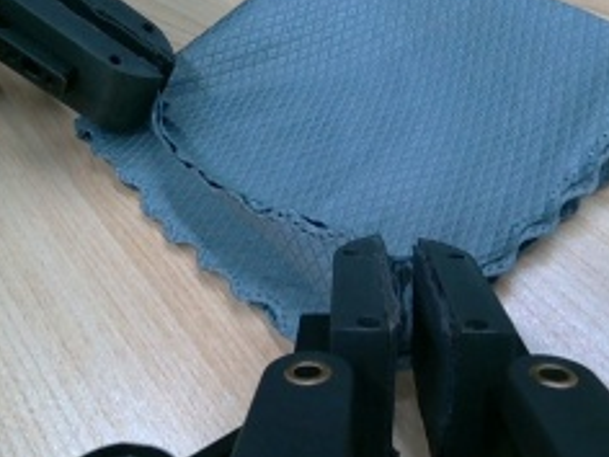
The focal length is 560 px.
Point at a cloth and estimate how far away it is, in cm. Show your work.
Position in the image: (409, 104)
Edge pixels: (202, 264), (555, 0)
Apparent span = sqrt((555 - 202)^2 + (264 - 0)^2) = 441 px
True span ≈ 11.1 cm
Depth = focal length * true span / apparent span = 560 * 11.1 / 441 = 14.1 cm
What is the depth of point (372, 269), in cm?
8.8
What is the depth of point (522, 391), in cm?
6.5
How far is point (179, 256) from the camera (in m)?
0.140
